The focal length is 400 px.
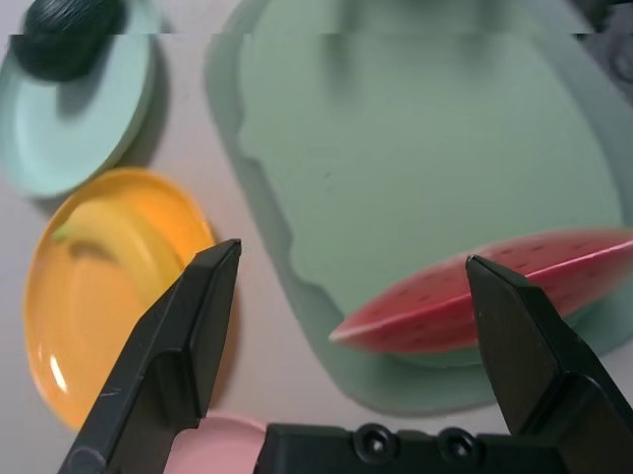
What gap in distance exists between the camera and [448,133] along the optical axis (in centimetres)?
24.3

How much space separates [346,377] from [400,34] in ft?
0.736

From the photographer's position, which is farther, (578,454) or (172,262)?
(172,262)

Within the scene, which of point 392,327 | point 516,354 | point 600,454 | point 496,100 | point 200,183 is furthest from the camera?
point 200,183

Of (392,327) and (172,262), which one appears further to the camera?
(172,262)

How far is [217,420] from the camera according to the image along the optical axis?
0.256 metres

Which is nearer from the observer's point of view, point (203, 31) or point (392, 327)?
point (392, 327)

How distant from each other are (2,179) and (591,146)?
0.503m

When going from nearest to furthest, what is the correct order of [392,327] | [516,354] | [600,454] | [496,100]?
1. [600,454]
2. [516,354]
3. [392,327]
4. [496,100]

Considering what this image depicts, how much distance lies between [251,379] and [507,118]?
0.228m

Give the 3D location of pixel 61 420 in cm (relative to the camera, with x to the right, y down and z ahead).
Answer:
(-21.0, 15.2, 32.7)

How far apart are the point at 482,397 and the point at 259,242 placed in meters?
0.169

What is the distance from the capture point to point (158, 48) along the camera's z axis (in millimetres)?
353

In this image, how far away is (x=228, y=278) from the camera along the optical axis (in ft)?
0.362

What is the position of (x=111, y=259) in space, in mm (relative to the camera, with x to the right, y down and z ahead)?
(-168, 19, 327)

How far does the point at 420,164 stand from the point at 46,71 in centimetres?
33.7

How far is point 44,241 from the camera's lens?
13.36 inches

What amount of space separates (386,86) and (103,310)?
27.6cm

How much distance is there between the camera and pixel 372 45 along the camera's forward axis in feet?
0.890

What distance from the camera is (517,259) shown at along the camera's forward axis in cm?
15.7

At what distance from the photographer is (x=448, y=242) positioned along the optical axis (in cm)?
23.4

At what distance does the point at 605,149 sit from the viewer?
0.210 m

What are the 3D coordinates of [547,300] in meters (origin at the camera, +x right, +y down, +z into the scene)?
(0.054, 0.015, 0.093)
